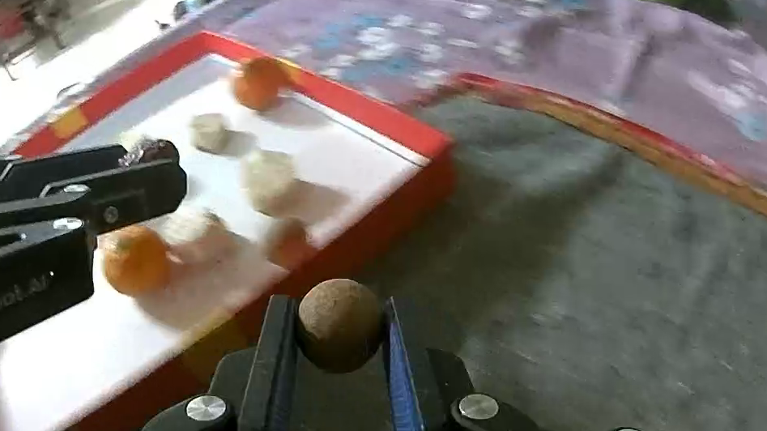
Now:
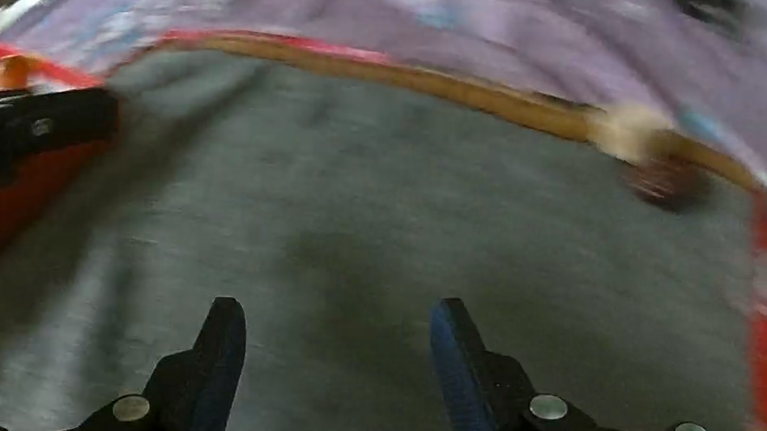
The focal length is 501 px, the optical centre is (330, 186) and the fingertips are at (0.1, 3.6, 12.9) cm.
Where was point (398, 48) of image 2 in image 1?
[732, 159]
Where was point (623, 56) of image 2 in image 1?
out of view
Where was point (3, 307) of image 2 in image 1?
[324, 424]
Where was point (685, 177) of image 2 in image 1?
out of view
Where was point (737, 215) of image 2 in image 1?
out of view
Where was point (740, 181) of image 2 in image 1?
out of view
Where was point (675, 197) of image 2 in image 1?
out of view
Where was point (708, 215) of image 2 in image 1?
out of view
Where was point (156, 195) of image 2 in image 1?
[531, 298]
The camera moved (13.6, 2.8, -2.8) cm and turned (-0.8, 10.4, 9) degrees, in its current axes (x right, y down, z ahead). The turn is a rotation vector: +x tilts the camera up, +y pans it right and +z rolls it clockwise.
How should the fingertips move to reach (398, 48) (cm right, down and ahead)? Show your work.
Match in image 1: (732, 159)
Lens distortion: too large to triangulate
Estimated depth: about 26.8 cm
Right of the camera: about 3.8 cm
Down from the camera: about -7.6 cm
From the fingertips = (right, down, depth) - fingertips = (3.8, -7.6, 26.8) - (0.1, 3.6, 12.9) = (3.7, -11.2, 13.9) cm
Is that point where the fingertips would close? no
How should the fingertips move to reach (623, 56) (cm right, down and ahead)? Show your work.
Match in image 1: out of view, so can't triangulate
Estimated depth: about 22.5 cm
Right of the camera: about 15.4 cm
Down from the camera: about -6.8 cm
From the fingertips = (right, down, depth) - fingertips = (15.4, -6.8, 22.5) - (0.1, 3.6, 12.9) = (15.3, -10.4, 9.6) cm
Is that point where the fingertips would close? no
